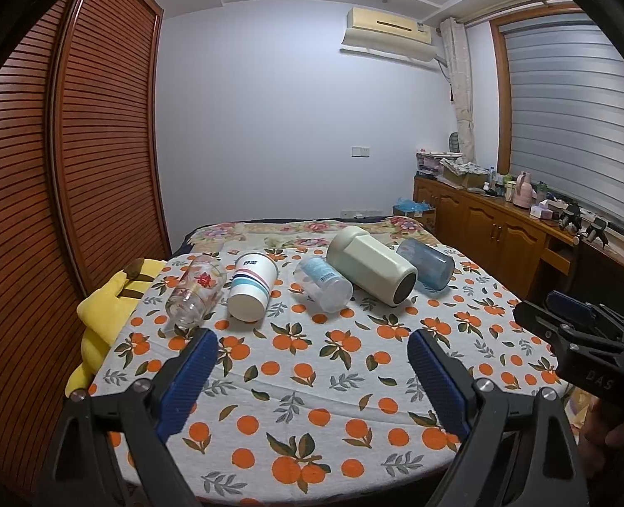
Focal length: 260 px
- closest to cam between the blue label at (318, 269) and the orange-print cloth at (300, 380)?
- The orange-print cloth.
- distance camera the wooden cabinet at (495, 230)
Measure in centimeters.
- Roughly 135.0 centimetres.
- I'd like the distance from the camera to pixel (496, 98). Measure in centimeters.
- Roughly 142.9 centimetres.
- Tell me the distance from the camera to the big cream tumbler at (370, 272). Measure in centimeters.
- Roughly 36.4 centimetres.
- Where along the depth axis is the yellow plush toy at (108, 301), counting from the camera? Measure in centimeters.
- Roughly 44.1 centimetres.
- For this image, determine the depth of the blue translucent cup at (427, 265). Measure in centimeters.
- Roughly 40.2 centimetres.
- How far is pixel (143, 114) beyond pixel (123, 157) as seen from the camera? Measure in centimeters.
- Roughly 12.1 centimetres.
